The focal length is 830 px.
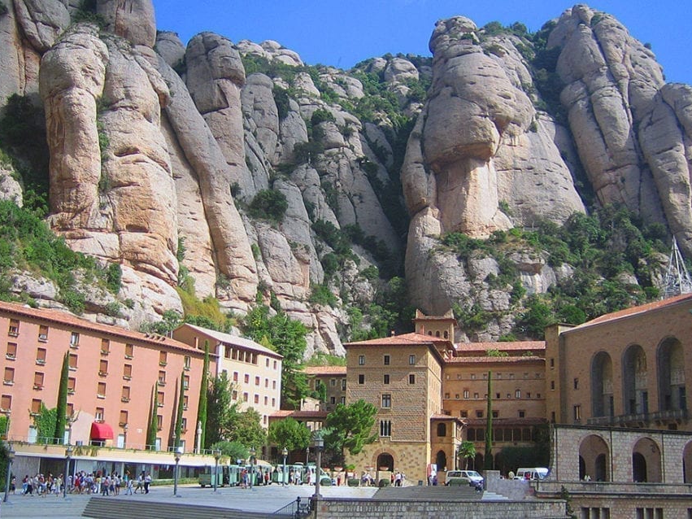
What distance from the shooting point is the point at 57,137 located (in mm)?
71103

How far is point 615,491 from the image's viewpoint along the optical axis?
43.3m

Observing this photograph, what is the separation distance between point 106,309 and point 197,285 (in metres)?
15.8

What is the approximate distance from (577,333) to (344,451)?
2351cm

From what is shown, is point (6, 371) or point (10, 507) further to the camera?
point (6, 371)

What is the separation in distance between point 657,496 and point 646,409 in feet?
70.5

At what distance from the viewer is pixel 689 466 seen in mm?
54954

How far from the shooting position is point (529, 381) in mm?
74870

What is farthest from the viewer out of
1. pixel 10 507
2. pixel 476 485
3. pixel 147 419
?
pixel 147 419

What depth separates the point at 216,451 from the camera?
55.5m

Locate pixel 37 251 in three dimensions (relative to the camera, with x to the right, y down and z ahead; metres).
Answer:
(-23.38, -0.59, 62.95)

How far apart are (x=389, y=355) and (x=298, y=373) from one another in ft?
40.4

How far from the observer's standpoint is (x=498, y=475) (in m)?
42.7

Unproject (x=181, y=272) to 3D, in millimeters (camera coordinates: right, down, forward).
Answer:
(-15226, 1244, 76948)

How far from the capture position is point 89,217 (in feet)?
227

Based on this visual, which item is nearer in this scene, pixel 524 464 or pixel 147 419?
pixel 147 419

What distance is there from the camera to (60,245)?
6561cm

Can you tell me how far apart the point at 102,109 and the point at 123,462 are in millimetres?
37269

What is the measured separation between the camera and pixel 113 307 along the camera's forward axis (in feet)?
208

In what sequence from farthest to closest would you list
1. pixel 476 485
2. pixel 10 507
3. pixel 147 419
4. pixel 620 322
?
pixel 620 322 > pixel 147 419 > pixel 476 485 > pixel 10 507

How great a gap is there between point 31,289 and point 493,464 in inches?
1561

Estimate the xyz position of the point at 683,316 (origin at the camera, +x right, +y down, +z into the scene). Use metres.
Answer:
(24.74, 4.14, 60.99)
